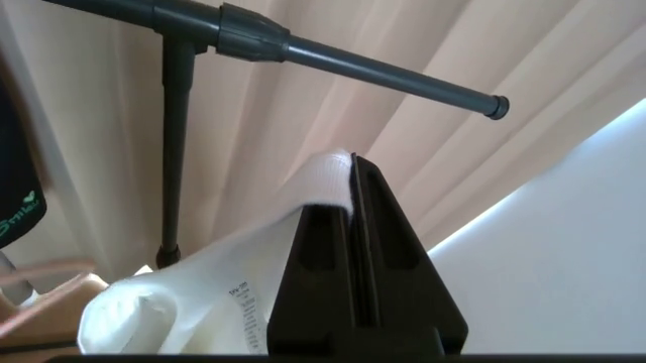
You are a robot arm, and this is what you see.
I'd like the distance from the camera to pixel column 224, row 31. Somewhere near 21.2 cm.
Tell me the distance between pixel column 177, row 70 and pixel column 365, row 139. Just about 52.7 cm.
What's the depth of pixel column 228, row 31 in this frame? Roughly 21.3 cm.
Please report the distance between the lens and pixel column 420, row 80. Depth: 27.0 cm.
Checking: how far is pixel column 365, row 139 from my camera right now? 72.0 cm or so.
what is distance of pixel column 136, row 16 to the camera It's about 19.9 cm away.
